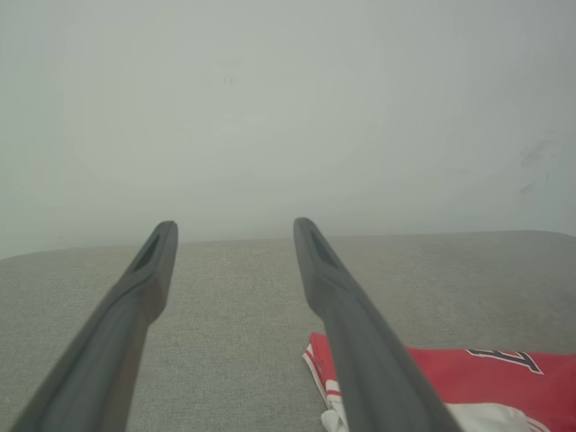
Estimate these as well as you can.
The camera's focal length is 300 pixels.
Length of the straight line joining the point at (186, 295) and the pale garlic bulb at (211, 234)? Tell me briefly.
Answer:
I can't find the pale garlic bulb in this picture.
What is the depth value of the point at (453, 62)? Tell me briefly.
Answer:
Roughly 62.1cm from the viewpoint.
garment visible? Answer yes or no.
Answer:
yes
